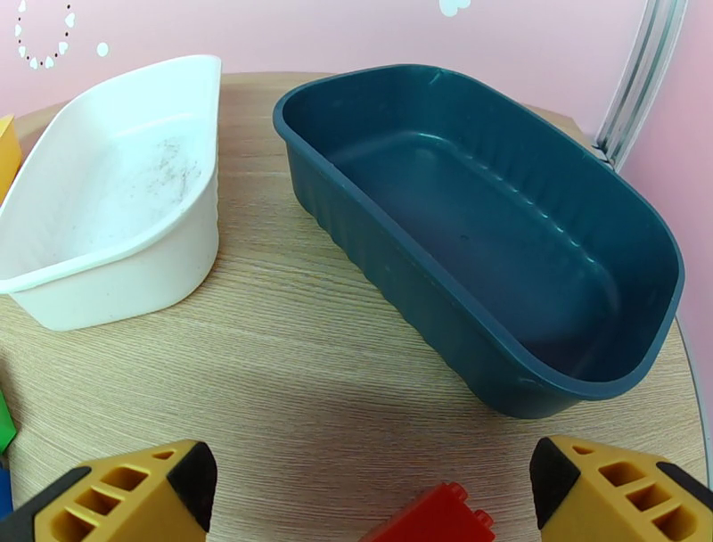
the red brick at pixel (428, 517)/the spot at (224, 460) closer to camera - The red brick at pixel (428, 517).
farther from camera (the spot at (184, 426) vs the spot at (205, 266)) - The spot at (205, 266).
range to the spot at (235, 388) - 0.164 m.
